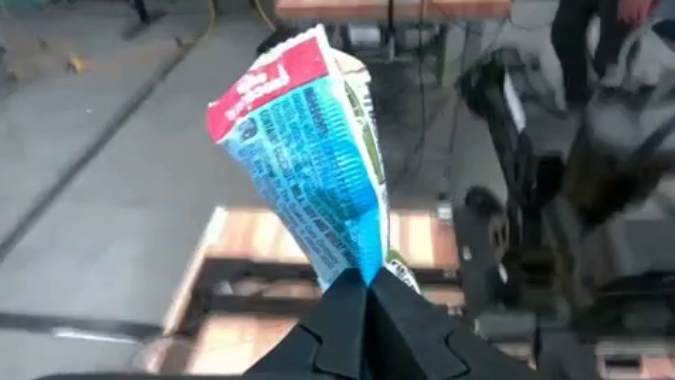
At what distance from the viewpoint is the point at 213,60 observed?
329.8 cm

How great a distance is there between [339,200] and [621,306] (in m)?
0.25

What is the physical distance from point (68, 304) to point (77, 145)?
1.20 metres

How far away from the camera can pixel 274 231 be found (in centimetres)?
63.8

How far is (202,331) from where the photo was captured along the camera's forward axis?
51.7cm

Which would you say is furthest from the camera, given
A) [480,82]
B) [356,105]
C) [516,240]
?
[480,82]

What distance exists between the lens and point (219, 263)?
0.58m

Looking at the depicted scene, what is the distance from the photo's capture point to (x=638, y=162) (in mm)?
280

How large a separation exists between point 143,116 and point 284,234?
7.880 feet

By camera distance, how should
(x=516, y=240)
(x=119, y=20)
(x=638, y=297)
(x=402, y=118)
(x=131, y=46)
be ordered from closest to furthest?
(x=638, y=297) < (x=516, y=240) < (x=402, y=118) < (x=131, y=46) < (x=119, y=20)

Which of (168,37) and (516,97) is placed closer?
(516,97)

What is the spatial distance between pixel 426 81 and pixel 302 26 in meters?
1.14

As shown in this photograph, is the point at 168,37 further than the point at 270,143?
Yes

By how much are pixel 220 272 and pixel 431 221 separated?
0.29 metres

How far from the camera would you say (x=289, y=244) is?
24.01 inches

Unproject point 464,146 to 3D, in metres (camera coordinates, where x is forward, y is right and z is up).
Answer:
(2.053, 0.558, 0.189)

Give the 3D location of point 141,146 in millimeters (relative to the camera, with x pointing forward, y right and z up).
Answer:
(2445, -1056, 231)

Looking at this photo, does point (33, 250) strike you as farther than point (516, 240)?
Yes

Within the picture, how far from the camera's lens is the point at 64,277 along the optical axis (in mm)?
1724

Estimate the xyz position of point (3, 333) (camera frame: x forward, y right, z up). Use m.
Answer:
(1.534, -1.166, -0.501)

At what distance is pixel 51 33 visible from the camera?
153.24 inches

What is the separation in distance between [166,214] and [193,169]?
342 mm

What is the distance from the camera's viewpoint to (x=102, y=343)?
1488 mm
